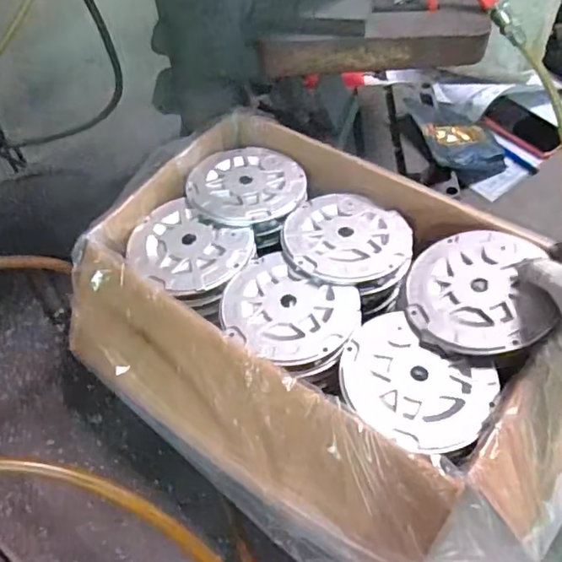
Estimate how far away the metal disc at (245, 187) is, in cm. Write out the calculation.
Edge pixels: (186, 198), (306, 175)
Physical span ≈ 14.2 cm
Apparent span = √((306 − 186)² + (198 − 175)²) = 122 px
Focal length ≈ 570 px
Distance = focal length × physical span ÷ apparent span = 570 × 14.2 ÷ 122 = 66.3 cm
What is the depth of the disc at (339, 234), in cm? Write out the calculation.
Edge pixels: (280, 239), (413, 239)
Physical span ≈ 14.4 cm
Apparent span = 413 − 280 = 133 px
Distance = focal length × physical span ÷ apparent span = 570 × 14.4 ÷ 133 = 61.7 cm
